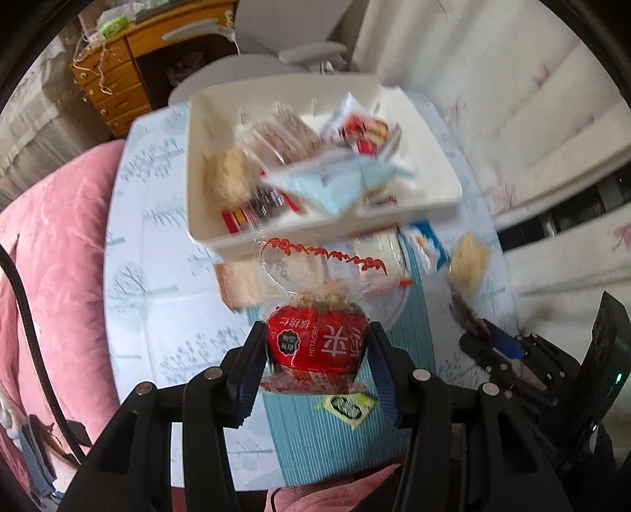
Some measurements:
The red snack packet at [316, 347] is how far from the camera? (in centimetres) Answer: Depth: 9.7 cm.
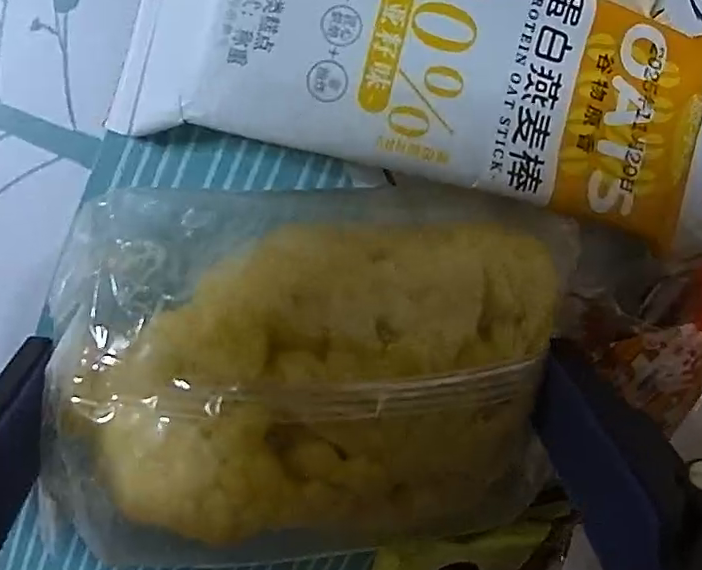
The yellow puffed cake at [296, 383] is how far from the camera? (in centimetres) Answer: Depth: 9.6 cm.
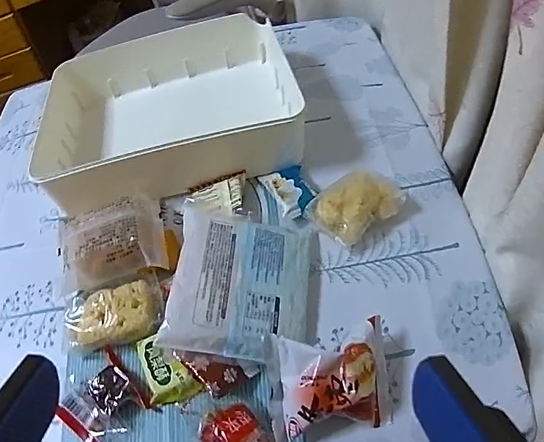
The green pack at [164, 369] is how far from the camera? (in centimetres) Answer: Depth: 37.8 cm.
